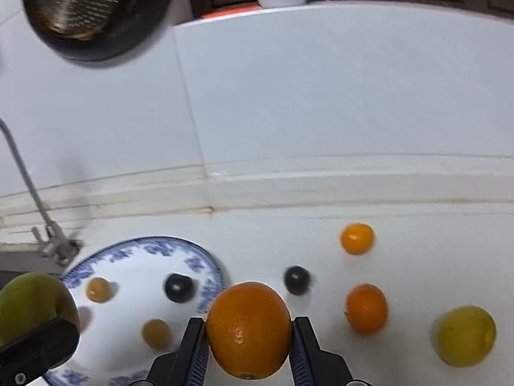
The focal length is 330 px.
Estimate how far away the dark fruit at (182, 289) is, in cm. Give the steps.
Real span ≈ 3.3 cm
Edges: (163, 284), (196, 293)
Span in pixels = √((196 - 163)² + (293 - 284)²) = 34 px
Distance from the camera = focal length · real span / span in pixels = 330 · 3.3 / 34 = 32.0 cm
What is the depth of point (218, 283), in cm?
31.5
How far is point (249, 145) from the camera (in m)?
0.40
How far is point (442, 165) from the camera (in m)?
0.36
